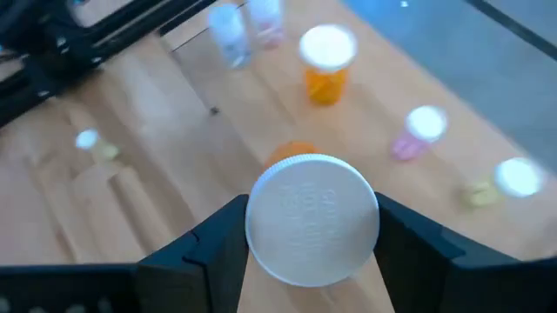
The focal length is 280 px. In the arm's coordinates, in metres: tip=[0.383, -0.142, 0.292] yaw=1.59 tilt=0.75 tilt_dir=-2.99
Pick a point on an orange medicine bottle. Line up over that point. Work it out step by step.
Orange medicine bottle: at (312, 218)
Going straight down, the gripper lands at: (311, 206)
Offset right in the picture ≈ 0.001 m
Offset up in the picture ≈ -0.008 m
Picture right, in the arm's axes = (cos(yaw), sin(yaw)) = (cos(1.59), sin(1.59)) = (-0.019, 1.000)
Picture up, in the arm's axes = (-sin(yaw), cos(yaw)) = (-1.000, -0.019)
Move = offset right · picture right + offset up · picture up = 0.001 · (-0.019, 1.000) + (-0.008) · (-1.000, -0.019) = (0.008, 0.001) m
New position = tip + move = (0.383, -0.142) + (0.008, 0.001) = (0.391, -0.141) m
Length of the move = √(0.008² + 0.001²) = 0.008 m
Already lined up (within 0.02 m)? 0.008 < 0.02, so yes
